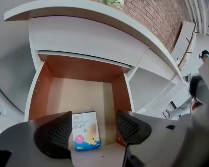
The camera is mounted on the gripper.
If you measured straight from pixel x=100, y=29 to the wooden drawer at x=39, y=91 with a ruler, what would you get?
223 millimetres.
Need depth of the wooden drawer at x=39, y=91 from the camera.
122 millimetres.
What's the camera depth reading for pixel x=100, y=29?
103 millimetres.
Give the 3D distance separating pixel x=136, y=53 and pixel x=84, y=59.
149 millimetres.
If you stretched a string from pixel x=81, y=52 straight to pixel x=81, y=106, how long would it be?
190 millimetres.
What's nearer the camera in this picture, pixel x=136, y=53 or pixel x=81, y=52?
Pixel x=81, y=52.
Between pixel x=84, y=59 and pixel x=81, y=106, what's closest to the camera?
Pixel x=84, y=59.
